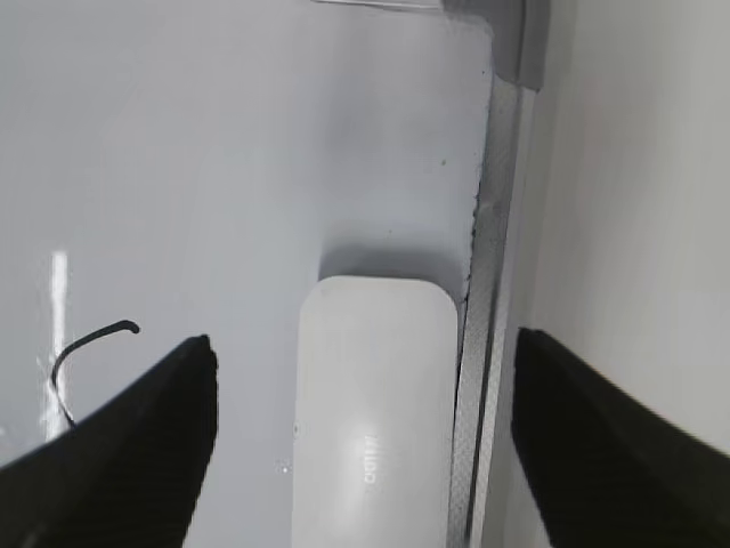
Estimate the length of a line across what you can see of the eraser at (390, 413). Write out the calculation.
Actual size ≈ 6.8 cm
Opposite edges: (296, 410), (452, 416)
Size in the image = √((452 − 296)² + (416 − 410)²) = 156 px
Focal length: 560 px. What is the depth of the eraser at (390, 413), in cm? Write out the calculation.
Depth = focal length × actual size ÷ size in the image = 560 × 6.8 ÷ 156 = 24.4 cm
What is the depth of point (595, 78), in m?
0.232
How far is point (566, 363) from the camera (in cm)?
10.2
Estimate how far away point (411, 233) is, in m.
0.238
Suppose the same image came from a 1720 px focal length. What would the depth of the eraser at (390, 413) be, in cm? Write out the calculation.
Depth = focal length × actual size ÷ size in the image = 1720 × 6.8 ÷ 156 = 75.0 cm
